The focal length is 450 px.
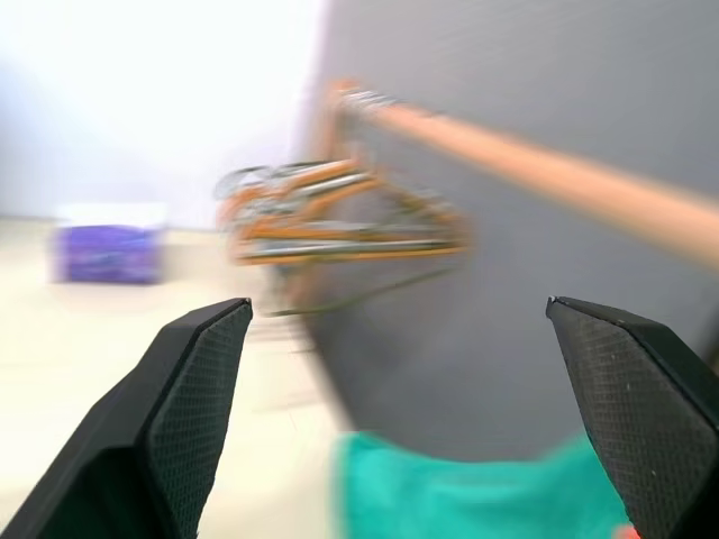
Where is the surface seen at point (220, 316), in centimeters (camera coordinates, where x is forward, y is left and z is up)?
(8.8, 2.6, -0.9)

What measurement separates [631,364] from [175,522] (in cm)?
7.7

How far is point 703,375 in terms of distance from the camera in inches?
2.62

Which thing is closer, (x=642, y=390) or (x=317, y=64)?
(x=642, y=390)

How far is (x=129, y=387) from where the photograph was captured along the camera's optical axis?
0.066 meters

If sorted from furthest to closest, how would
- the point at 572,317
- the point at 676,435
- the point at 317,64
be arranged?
the point at 317,64
the point at 572,317
the point at 676,435

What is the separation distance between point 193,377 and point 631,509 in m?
0.076

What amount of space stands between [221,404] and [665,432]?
75mm

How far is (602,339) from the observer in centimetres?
8.2

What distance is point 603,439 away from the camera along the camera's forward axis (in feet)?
0.268

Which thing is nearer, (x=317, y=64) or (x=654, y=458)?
(x=654, y=458)

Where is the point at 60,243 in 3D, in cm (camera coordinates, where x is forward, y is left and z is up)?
(56.7, 38.0, 3.4)

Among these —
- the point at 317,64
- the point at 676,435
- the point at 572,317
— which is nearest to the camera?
the point at 676,435

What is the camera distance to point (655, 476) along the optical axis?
69 millimetres

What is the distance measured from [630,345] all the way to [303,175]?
1.579ft

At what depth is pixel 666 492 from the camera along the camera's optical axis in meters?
0.066

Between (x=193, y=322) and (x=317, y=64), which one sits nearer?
(x=193, y=322)

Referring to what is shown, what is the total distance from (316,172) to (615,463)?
1.587ft

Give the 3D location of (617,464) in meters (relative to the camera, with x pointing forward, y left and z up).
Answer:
(0.077, -0.047, -0.034)

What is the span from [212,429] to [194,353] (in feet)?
0.056

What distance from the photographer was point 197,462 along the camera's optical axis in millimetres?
73

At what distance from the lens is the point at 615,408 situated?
3.08 inches

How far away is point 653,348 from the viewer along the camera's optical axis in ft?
0.235
